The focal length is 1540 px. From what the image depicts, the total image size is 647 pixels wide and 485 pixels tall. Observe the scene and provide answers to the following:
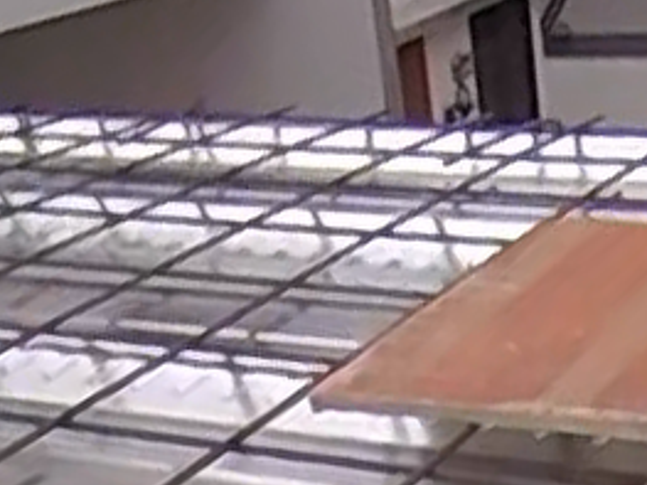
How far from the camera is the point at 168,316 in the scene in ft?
4.736

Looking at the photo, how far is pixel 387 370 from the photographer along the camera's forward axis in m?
1.127

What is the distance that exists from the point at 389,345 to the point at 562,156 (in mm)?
763

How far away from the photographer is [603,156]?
1.894m

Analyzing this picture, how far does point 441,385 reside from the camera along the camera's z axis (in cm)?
108.6

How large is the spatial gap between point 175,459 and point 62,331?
0.241 m

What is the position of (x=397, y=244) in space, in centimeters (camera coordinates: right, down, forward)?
(7.8, 0.2, 163.1)

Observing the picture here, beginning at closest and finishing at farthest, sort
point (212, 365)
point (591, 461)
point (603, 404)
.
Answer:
point (603, 404)
point (591, 461)
point (212, 365)

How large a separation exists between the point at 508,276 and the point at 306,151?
0.746 metres

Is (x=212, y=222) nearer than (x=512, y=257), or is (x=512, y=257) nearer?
(x=512, y=257)

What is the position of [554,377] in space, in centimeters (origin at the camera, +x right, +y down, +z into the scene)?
(15.9, 9.4, 105.6)

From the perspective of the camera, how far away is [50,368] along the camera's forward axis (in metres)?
1.395

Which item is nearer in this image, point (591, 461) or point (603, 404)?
point (603, 404)

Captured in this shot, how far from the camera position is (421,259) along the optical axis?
1656mm

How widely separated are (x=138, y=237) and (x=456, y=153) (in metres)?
0.390

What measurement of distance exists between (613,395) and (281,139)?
3.652ft

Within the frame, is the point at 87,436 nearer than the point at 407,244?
Yes

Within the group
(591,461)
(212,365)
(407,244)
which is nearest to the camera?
(591,461)

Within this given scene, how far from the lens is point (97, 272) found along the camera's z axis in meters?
1.622

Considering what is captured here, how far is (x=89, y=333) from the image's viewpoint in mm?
1393

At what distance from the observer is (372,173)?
72.59 inches

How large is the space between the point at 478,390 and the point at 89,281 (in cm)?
64.1

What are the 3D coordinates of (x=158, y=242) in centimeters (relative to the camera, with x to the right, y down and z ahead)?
(-17.1, 0.1, 167.7)
